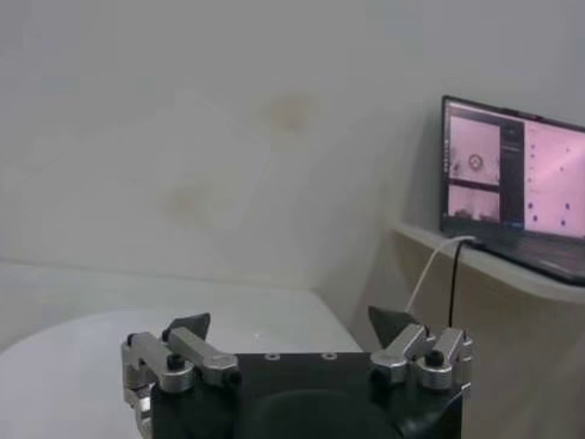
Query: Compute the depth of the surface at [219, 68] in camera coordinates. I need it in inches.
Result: 25.2 in.
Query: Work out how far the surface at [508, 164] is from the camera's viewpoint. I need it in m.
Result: 0.755 m.
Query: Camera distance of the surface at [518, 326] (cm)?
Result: 60.0 cm.
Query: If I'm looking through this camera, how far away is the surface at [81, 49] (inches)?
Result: 23.1 in.
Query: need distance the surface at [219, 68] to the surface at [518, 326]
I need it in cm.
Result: 61.5 cm.
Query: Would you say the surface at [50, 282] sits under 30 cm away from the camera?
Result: Nope.
